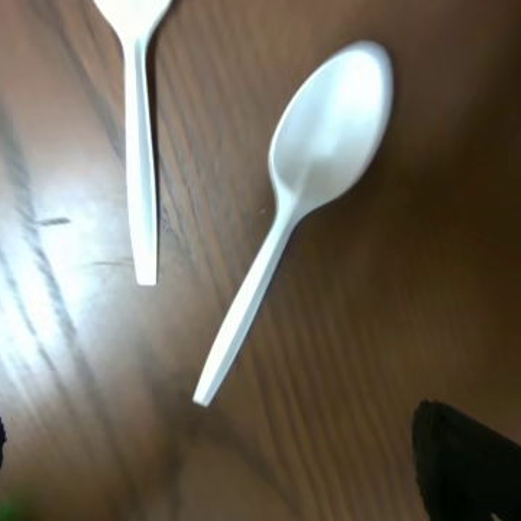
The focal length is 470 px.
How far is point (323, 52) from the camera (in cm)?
18.1
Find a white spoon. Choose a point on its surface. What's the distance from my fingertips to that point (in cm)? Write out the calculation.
Where the fingertips would meet: at (196, 427), depth: about 9.5 cm
White spoon: at (335, 117), depth: about 18.0 cm
Ahead = object depth - fingertip depth = 18.0 - 9.5 = 8.5 cm
Right of the fingertips: about 5.2 cm
Down from the fingertips: about -8.9 cm
Distance = sqrt(ahead^2 + right^2 + down^2) = sqrt(8.5^2 + 5.2^2 + (-8.9)^2) = 13.4 cm
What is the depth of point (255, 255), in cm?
20.5
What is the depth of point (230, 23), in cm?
18.2
